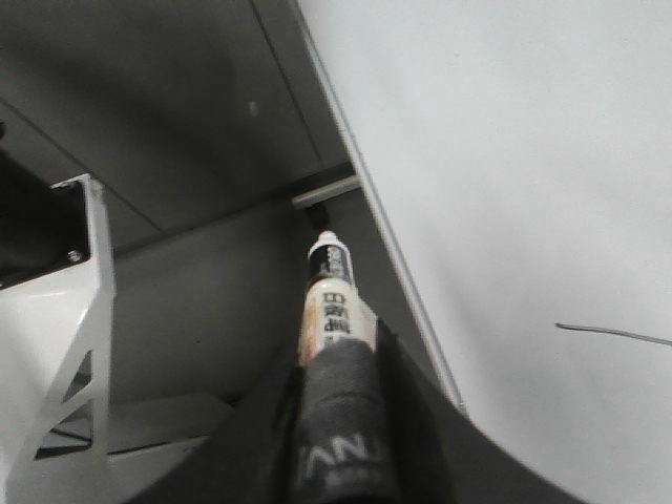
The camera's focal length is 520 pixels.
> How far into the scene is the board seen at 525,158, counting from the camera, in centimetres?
31.5 cm
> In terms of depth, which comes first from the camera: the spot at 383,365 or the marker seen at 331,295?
the spot at 383,365
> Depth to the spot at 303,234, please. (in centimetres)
123.5 cm
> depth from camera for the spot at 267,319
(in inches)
46.2 in
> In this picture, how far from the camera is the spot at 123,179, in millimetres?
1030 mm
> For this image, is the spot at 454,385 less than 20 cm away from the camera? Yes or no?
no
